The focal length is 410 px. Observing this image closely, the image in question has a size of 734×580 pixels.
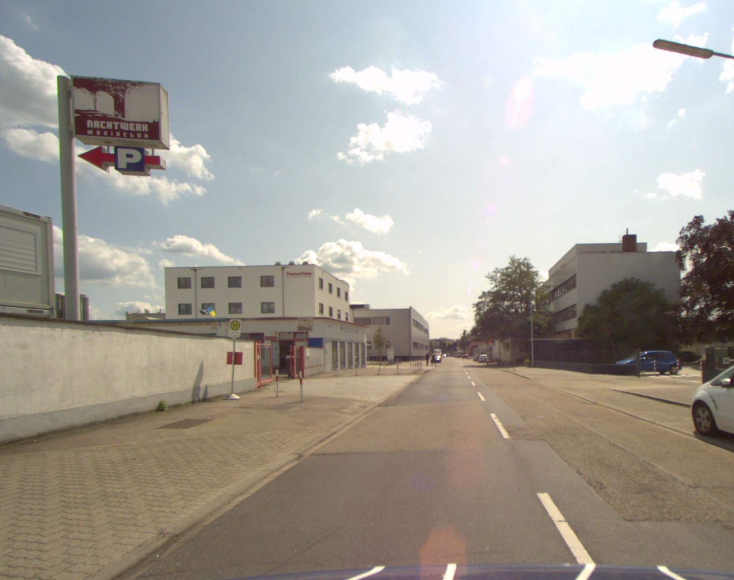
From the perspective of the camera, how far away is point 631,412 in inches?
379

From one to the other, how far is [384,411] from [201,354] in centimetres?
581

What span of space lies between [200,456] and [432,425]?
471cm

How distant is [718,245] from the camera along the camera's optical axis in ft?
98.8

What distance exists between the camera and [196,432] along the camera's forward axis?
896cm

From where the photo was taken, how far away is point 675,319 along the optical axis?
3440 cm

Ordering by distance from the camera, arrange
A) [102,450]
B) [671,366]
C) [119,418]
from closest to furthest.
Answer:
[102,450] < [119,418] < [671,366]

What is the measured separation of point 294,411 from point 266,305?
49.9 meters

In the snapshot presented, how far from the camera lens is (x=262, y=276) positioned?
61.1 metres

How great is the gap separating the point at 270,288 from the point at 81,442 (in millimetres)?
53038

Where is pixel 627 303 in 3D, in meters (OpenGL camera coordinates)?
(26.49, -0.98, -37.81)

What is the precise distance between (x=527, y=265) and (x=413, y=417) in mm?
45999

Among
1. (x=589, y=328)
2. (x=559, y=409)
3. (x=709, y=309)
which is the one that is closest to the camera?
(x=559, y=409)

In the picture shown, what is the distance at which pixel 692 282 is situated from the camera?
104 feet

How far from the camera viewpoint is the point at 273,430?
9.22 metres

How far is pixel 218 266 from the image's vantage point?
62.5 meters

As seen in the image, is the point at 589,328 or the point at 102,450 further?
the point at 589,328

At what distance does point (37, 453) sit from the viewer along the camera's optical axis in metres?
7.27

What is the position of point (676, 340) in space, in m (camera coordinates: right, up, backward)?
(33.15, -4.90, -38.11)

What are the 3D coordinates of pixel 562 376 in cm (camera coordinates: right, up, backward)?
(1198, -516, -2288)

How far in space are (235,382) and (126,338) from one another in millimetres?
5704

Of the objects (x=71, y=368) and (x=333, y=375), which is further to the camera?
(x=333, y=375)

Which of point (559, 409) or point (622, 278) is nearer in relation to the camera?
point (559, 409)
